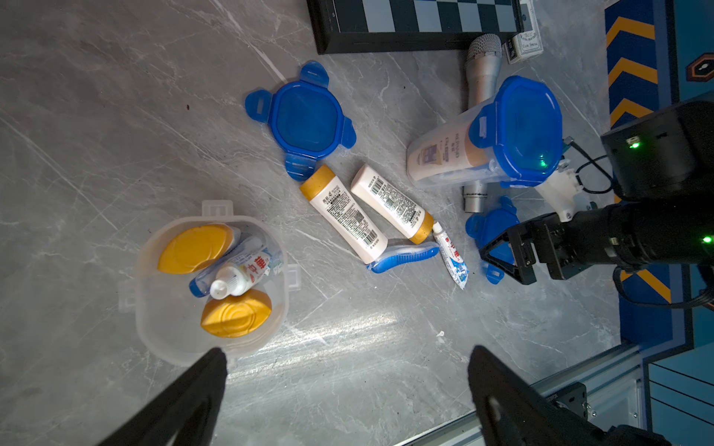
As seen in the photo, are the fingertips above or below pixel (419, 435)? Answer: above
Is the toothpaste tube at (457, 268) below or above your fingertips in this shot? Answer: above
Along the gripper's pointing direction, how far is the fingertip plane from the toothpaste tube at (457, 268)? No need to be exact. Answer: roughly 228 millimetres
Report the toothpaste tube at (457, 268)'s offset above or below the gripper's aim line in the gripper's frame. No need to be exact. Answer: 133 millimetres down
